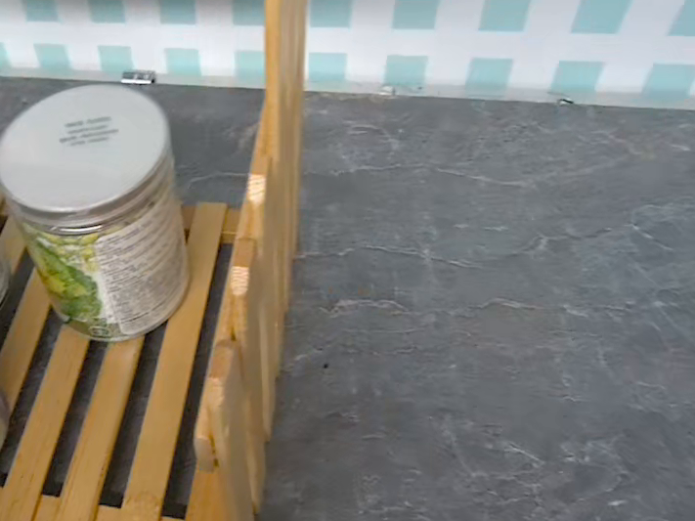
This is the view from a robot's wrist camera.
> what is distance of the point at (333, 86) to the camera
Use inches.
~22.8 inches
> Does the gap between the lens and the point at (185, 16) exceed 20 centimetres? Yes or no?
yes
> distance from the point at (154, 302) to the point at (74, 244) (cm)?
~6.8 centimetres
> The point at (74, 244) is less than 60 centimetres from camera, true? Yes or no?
yes
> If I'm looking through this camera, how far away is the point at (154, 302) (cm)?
~34.7 centimetres
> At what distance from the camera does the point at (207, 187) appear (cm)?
~45.7 centimetres
